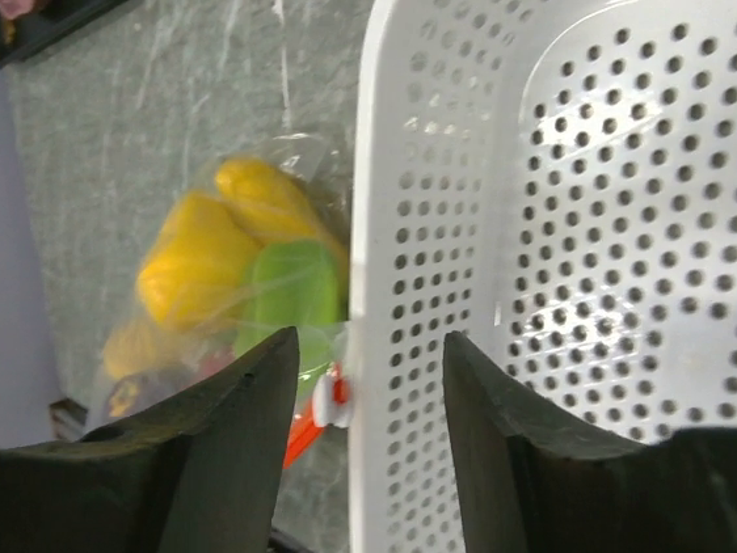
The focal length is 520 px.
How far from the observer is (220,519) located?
0.084m

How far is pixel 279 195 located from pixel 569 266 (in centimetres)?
16.2

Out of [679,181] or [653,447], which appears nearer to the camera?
[653,447]

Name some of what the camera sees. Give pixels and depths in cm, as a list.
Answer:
- white perforated basket (390, 164): 20.5 cm
- white slider (332, 393): 22.5 cm

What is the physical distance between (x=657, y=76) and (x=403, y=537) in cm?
24.7

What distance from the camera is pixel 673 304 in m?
0.212

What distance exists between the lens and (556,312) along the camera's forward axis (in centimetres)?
24.8

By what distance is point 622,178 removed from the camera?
0.708 ft

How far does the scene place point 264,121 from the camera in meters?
0.358

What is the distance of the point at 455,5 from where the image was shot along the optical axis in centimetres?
19.0

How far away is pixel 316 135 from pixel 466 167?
0.128m

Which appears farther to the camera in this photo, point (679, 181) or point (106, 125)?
point (106, 125)

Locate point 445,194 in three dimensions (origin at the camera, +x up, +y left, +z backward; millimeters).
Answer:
(37, -35, -231)

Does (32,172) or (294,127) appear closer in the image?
(294,127)

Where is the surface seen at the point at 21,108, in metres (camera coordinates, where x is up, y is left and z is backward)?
(0.202, 0.415, -0.625)

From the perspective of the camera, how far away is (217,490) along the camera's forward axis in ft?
0.268

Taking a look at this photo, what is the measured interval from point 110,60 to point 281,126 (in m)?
0.234

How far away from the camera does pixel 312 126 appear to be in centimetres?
33.0
